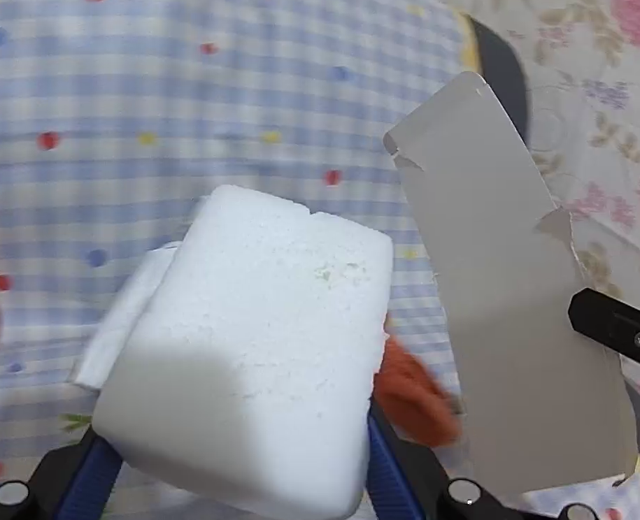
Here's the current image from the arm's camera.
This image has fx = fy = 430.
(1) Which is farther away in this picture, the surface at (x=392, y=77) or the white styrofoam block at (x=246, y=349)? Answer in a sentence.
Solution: The more distant is the surface at (x=392, y=77).
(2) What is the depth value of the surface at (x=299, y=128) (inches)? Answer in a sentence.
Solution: The camera is 14.3 inches from the surface at (x=299, y=128).
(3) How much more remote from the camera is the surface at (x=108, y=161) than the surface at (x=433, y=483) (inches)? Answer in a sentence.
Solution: The surface at (x=108, y=161) is farther by 7.6 inches.
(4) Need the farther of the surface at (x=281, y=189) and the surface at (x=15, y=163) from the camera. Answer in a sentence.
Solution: The surface at (x=281, y=189) is more distant.
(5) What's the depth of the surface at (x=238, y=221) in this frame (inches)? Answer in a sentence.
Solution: I'd estimate 5.4 inches.
